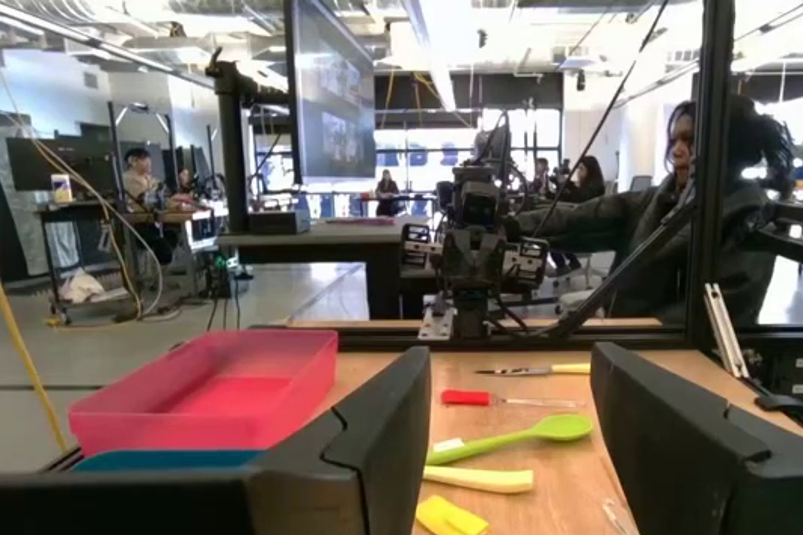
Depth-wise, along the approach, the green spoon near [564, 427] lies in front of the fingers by 33.5 centimeters.
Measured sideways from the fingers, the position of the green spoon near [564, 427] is 9.7 centimeters right.
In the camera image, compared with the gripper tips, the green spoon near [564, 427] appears lower.
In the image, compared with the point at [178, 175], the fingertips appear lower.
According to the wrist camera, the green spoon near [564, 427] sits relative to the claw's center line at 27.1 centimeters down.
